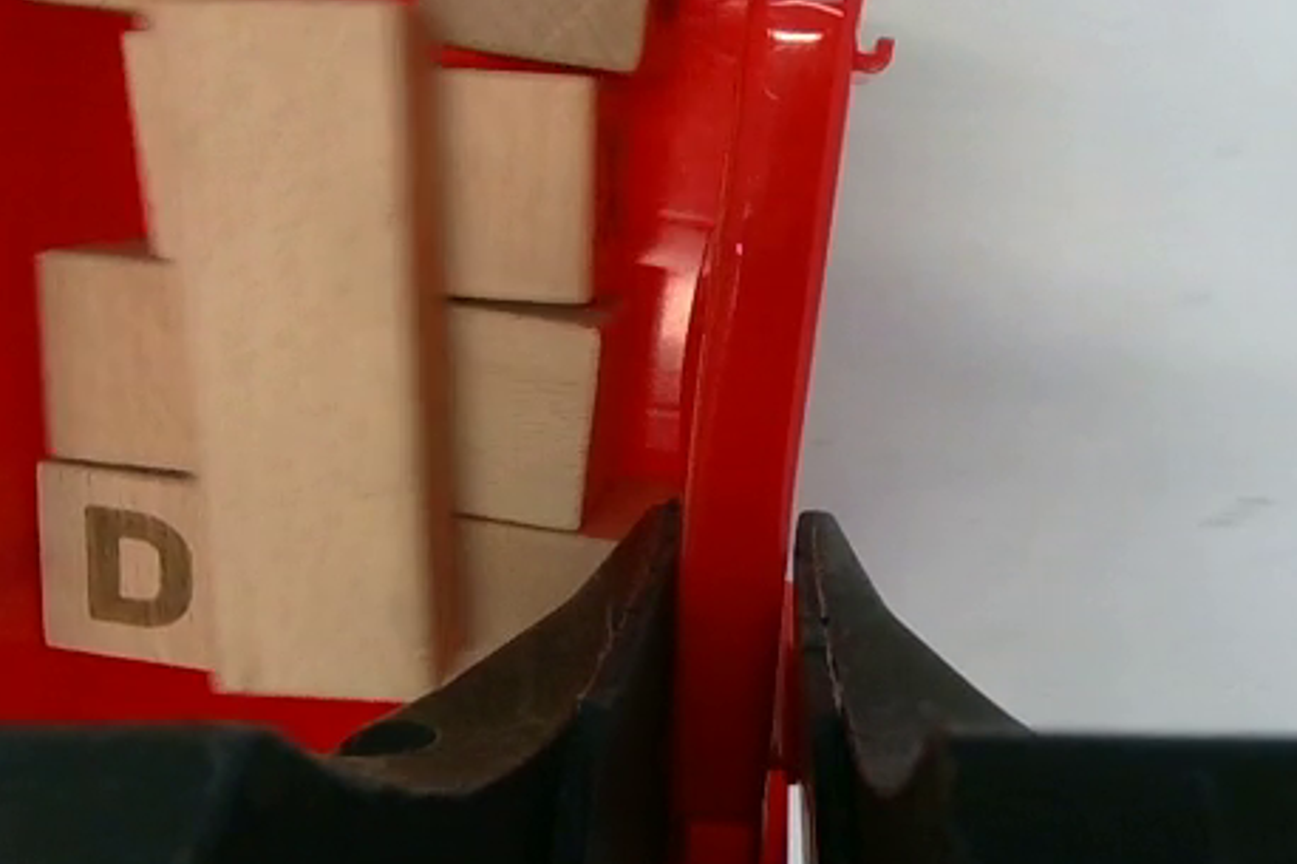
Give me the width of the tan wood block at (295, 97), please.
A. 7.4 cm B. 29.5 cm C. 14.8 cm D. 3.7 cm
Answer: D. 3.7 cm
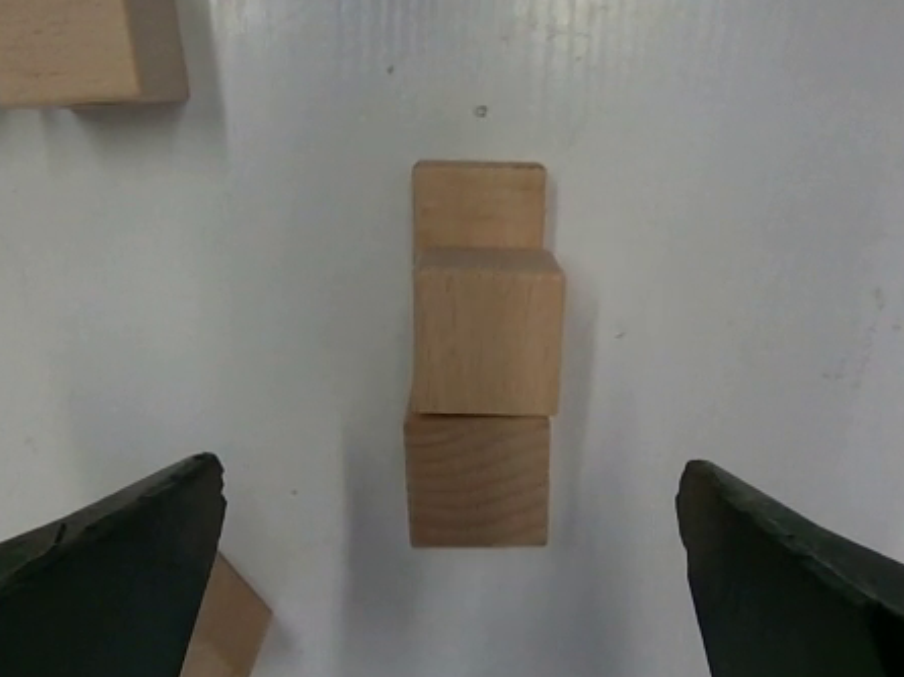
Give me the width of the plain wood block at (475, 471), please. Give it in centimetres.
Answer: 2.9 cm.
